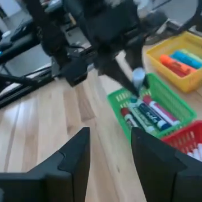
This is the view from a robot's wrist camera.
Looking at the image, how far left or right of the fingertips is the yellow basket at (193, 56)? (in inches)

8.8 inches right

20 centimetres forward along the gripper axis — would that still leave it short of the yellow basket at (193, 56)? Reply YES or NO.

YES

